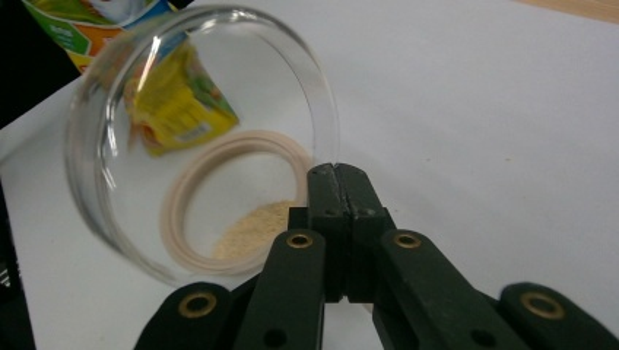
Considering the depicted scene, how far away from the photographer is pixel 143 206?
0.288 metres

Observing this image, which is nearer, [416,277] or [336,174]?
[416,277]

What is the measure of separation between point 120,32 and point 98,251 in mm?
183

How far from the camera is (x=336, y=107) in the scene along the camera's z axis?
0.290 m

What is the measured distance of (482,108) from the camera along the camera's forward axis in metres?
0.248

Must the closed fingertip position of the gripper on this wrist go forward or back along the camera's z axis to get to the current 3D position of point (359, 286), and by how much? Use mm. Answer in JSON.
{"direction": "back", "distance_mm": 30}

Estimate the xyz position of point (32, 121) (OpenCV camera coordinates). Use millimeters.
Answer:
(-362, -70, 413)

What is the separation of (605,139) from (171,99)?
31.7 centimetres

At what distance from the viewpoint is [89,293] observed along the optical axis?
0.253 metres

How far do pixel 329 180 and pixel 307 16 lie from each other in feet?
1.119

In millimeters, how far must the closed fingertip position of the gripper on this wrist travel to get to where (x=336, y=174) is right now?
7

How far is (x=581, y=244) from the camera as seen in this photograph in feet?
0.592

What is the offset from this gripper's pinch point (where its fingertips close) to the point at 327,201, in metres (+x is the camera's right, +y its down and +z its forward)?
(-0.004, 0.001, -0.024)

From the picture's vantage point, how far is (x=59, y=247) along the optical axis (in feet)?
0.951

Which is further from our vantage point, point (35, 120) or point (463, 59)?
point (35, 120)

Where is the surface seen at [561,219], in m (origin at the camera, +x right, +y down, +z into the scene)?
(0.153, 0.027, 0.190)

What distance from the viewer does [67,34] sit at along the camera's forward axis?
233mm

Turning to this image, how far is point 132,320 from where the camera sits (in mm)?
229

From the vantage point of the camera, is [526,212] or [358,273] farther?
[526,212]

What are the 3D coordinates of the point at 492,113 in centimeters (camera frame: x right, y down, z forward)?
(14.2, -4.8, 24.4)

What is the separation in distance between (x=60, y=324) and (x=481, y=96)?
37.8 cm

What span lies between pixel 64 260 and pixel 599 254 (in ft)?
1.291

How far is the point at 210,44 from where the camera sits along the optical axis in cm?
40.8

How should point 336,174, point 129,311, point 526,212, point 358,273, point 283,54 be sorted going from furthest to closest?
point 283,54 → point 129,311 → point 526,212 → point 336,174 → point 358,273

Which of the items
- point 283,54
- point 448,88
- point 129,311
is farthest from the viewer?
point 283,54

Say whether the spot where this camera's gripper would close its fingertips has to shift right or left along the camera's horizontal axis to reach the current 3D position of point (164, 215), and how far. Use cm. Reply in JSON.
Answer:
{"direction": "left", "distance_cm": 7.9}

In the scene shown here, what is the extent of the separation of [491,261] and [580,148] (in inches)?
4.09
